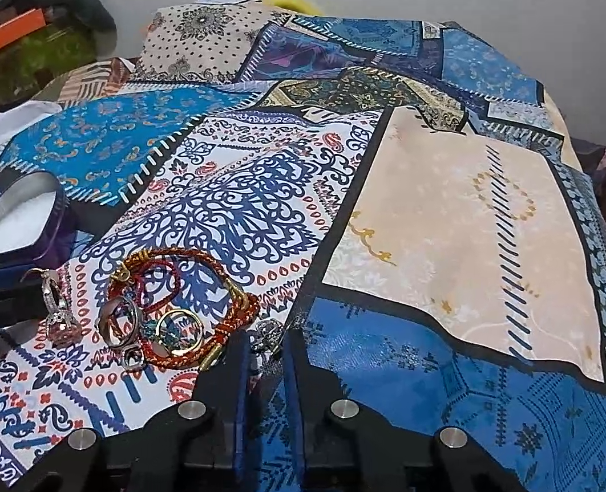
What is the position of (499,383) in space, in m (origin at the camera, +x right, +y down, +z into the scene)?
(0.081, 0.054, 0.119)

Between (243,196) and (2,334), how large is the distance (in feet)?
0.462

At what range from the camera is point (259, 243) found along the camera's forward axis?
161mm

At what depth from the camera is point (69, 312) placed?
132 mm

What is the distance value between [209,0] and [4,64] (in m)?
1.222

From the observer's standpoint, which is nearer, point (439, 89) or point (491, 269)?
point (491, 269)

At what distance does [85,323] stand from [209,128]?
210 mm

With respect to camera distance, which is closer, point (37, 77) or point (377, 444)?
point (377, 444)

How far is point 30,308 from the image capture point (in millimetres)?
122

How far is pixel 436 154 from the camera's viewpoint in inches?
9.88

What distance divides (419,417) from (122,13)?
186.2 cm

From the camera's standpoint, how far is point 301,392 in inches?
3.45

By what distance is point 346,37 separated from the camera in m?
0.610

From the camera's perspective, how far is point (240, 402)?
0.083m

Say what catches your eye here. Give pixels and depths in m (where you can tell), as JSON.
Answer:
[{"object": "patterned patchwork bedspread", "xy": [471, 243], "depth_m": 0.191}, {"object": "small silver ring", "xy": [269, 332]}, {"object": "bracelets", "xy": [180, 303]}]

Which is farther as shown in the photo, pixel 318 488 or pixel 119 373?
pixel 119 373

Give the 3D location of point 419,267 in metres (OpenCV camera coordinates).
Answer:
(0.056, 0.010, 0.162)

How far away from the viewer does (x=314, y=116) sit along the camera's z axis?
30.6cm
